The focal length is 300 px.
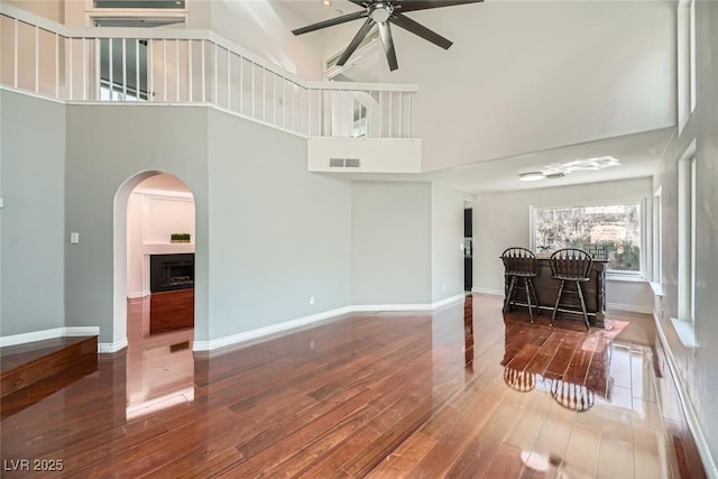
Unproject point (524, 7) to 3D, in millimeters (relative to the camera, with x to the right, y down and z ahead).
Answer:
(1892, -2655, 3389)

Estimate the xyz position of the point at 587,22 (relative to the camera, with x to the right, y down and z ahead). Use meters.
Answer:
(2.25, -2.13, 2.92)

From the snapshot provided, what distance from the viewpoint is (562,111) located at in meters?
3.14

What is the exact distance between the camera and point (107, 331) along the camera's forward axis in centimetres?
339

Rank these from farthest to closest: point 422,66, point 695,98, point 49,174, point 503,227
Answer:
1. point 503,227
2. point 422,66
3. point 49,174
4. point 695,98

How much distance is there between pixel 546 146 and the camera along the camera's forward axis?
10.8 ft

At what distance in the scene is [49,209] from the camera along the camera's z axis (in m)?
3.27

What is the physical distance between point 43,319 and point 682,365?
6110 millimetres

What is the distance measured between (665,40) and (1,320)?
677 cm

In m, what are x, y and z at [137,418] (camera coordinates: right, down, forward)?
(-1.61, 1.30, 2.15)

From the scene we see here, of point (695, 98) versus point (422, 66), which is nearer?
point (695, 98)

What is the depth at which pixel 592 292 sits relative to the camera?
4477mm

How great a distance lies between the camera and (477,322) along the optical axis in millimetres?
4547

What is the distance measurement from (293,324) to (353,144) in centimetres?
286

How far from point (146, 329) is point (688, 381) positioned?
5.89 meters

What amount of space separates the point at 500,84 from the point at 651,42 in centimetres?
131

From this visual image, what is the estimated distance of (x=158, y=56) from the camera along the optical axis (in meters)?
4.41

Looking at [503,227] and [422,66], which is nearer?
[422,66]

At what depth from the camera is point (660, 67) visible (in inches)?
101

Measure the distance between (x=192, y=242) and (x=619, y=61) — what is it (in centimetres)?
827

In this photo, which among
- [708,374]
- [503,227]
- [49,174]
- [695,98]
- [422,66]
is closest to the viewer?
[708,374]

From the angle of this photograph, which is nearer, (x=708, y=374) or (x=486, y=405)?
(x=708, y=374)

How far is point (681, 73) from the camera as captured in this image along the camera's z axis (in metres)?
2.46
